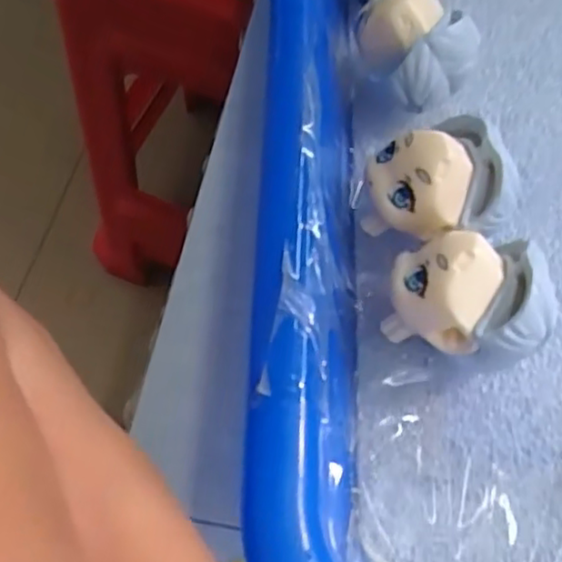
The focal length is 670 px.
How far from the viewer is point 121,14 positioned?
0.60 metres

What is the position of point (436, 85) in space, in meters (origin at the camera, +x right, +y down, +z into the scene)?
(0.032, -0.041, 0.136)

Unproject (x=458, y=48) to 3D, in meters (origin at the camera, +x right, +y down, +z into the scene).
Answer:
(0.036, -0.047, 0.132)

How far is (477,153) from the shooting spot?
0.12 m

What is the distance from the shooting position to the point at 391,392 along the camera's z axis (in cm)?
12.2

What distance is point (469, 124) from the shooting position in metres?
0.12

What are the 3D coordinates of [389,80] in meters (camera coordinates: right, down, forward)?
(0.023, -0.042, 0.137)

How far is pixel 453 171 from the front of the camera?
0.12 meters

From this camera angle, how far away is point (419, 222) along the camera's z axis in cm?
12.1

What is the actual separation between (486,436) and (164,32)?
56.1 centimetres

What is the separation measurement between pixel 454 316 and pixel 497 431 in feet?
0.08

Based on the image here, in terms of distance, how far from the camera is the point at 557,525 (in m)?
0.11

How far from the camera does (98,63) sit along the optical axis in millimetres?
656

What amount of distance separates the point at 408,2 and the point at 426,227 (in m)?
0.05

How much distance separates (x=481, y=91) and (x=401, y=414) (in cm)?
7.2

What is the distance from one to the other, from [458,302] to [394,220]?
0.02 meters

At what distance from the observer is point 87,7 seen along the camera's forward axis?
2.000 feet
